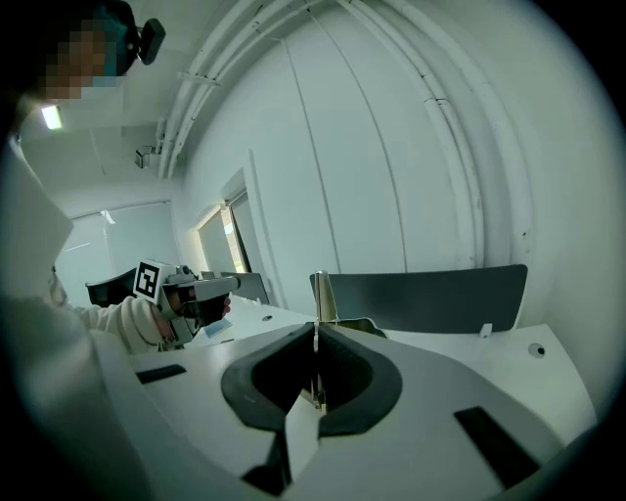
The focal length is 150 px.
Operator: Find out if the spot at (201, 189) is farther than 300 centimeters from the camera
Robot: no
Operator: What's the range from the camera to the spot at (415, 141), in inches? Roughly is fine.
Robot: 16 inches.
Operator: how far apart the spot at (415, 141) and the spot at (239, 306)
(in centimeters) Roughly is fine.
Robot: Straight line: 142 centimeters.
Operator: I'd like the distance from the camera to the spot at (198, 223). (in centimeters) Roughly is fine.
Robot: 192 centimeters, roughly.
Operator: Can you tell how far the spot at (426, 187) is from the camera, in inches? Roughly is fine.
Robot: The camera is 17 inches from the spot at (426, 187).
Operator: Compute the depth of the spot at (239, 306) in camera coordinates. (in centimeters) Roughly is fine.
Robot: That's 103 centimeters.
